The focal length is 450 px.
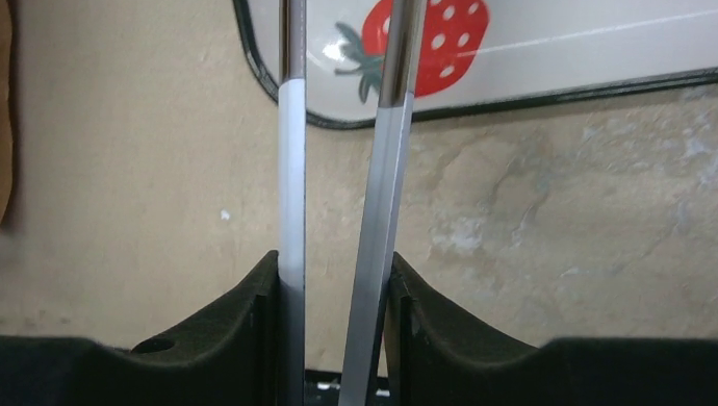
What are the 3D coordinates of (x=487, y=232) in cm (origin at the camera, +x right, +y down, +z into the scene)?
(5.9, 1.4, 21.0)

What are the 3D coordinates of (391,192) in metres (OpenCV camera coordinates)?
(0.009, -0.003, 0.120)

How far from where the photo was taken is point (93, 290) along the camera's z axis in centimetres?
28.3

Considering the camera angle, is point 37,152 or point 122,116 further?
point 37,152

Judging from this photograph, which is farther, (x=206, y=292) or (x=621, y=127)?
(x=206, y=292)

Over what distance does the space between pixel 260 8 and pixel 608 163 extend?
0.523ft

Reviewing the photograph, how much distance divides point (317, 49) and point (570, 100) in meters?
0.106

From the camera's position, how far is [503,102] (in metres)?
0.187

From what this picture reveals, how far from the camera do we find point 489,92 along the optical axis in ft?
0.612

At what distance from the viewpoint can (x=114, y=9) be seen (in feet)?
0.713

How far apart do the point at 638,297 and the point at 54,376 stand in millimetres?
228

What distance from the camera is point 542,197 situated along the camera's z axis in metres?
0.200

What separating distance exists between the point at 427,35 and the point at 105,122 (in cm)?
17.7

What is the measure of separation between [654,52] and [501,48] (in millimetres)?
54

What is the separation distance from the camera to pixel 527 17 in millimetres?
176

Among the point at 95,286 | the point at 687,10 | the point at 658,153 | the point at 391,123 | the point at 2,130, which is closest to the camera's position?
the point at 391,123

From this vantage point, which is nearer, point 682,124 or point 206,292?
point 682,124

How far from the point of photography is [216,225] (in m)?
0.244

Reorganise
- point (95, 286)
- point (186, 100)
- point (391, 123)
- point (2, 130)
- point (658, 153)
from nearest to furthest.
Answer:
point (391, 123) → point (658, 153) → point (186, 100) → point (2, 130) → point (95, 286)

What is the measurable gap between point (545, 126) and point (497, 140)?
1.9cm

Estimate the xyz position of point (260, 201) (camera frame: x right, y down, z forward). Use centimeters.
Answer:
(-5.2, -0.1, 23.3)

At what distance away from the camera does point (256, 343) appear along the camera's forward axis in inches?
3.33

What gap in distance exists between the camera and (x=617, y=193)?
0.192 meters
